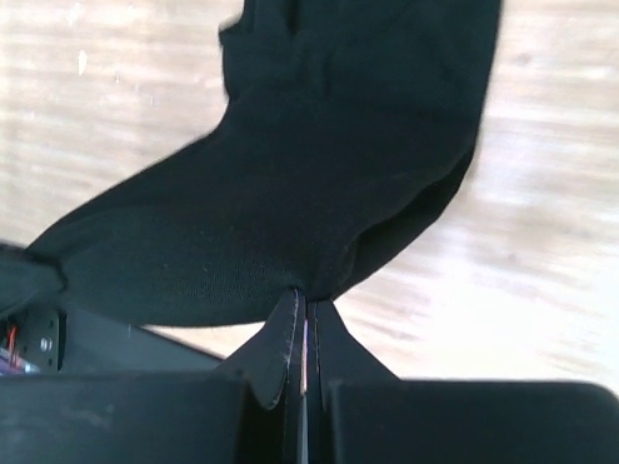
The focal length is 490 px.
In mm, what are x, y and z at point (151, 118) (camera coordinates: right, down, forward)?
(-131, -94, 409)

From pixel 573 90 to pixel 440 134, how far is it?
0.243 ft

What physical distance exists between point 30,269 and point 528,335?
0.274m

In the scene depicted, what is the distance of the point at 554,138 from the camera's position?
27.5cm

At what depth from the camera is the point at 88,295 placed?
0.220 m

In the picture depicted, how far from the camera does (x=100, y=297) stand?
0.215 meters

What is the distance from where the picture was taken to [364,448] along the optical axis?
0.104 feet

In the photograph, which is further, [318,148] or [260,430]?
[318,148]

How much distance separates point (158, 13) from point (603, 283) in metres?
0.373

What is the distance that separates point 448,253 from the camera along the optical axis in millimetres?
309

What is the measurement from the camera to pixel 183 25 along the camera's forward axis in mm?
385

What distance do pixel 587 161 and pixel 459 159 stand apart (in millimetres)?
69

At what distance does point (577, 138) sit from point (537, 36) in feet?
0.201

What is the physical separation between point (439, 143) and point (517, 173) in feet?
0.159

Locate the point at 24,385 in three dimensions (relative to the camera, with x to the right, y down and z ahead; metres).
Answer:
(-0.020, 0.011, 0.034)

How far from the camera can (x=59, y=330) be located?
1.580 ft

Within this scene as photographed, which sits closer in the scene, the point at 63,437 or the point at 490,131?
the point at 63,437

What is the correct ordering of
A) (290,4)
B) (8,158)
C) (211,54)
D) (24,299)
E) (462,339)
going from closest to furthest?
(24,299)
(462,339)
(290,4)
(211,54)
(8,158)

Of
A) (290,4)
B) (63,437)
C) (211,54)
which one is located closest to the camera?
(63,437)

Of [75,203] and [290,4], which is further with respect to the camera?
[75,203]

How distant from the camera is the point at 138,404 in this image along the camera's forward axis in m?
0.034

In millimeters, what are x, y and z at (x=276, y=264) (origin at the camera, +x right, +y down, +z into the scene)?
(-10, 10, 155)

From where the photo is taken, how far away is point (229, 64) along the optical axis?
0.365m
